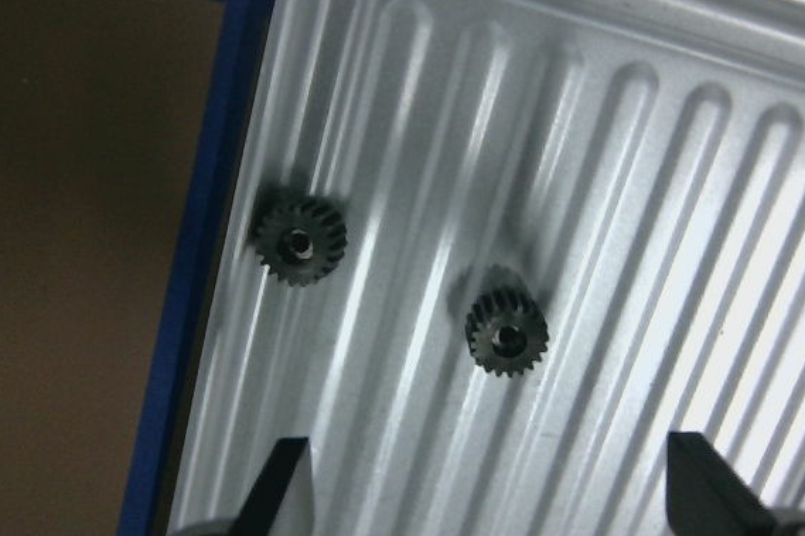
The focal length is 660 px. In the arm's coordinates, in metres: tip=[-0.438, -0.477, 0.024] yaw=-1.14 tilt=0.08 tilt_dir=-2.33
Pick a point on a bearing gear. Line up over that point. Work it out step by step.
Bearing gear: at (505, 324)
Where the gripper would land: (475, 401)
Gap right in the picture ≈ 0.007 m
Gap up in the picture ≈ 0.028 m
Picture right, in the arm's axes = (cos(yaw), sin(yaw)) = (cos(-1.14), sin(-1.14)) = (0.418, -0.909)
Picture up, in the arm's axes = (-sin(yaw), cos(yaw)) = (0.909, 0.418)
Move = gap right × picture right + gap up × picture up = 0.007 × (0.418, -0.909) + 0.028 × (0.909, 0.418) = (0.028, 0.005) m
Target = tip + move = (-0.438, -0.477) + (0.028, 0.005) = (-0.410, -0.472) m
Distance to move = √(0.028² + 0.005²) = 0.028 m
Lined up to begin with (within 0.02 m)? 0.028 ≥ 0.02, so no
